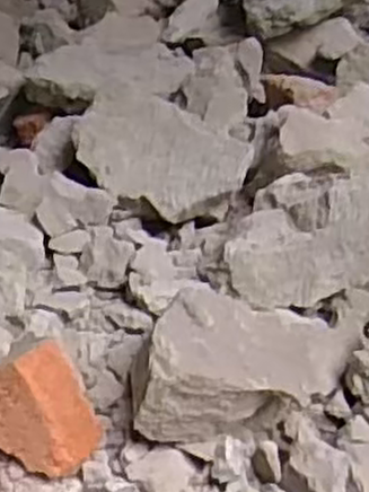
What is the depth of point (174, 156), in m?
0.884
